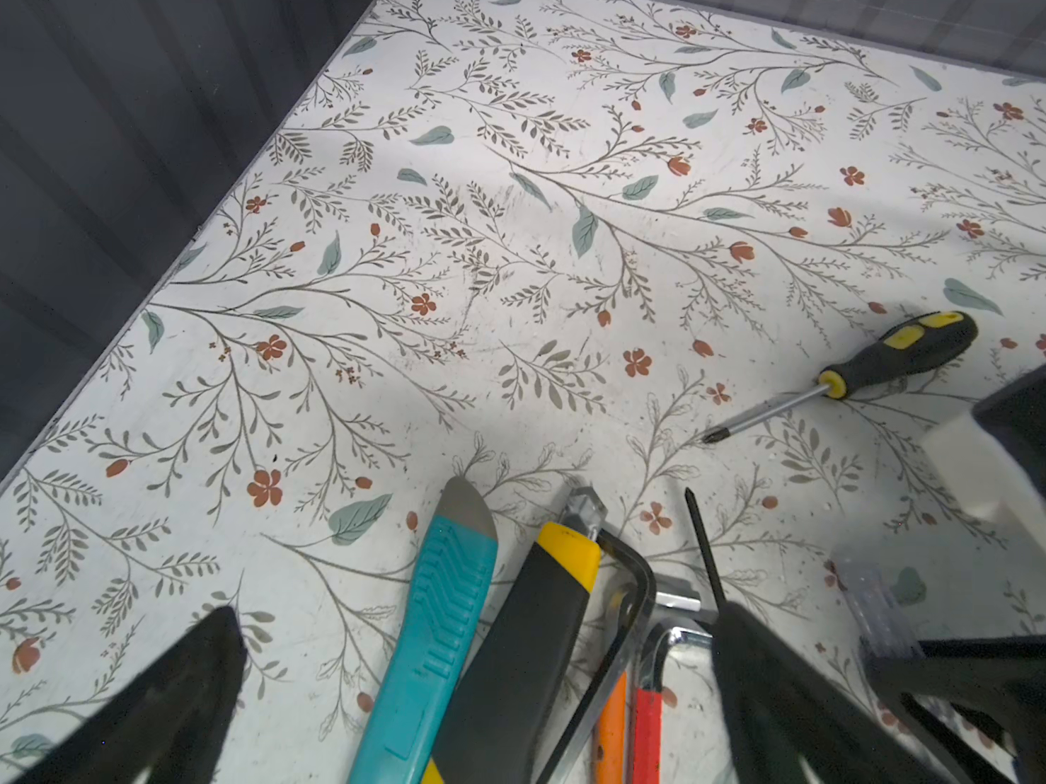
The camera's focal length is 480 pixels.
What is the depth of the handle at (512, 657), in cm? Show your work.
Physical size ≈ 3.5 cm
Opposite edges: (480, 647), (563, 674)
Size in pixels = √((563 − 480)² + (674 − 647)²) = 87 px
Distance from the camera = focal length × physical size ÷ size in pixels = 480 × 3.5 ÷ 87 = 19.3 cm
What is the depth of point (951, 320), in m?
0.25
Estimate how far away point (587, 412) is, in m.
0.26
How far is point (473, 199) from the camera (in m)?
0.32
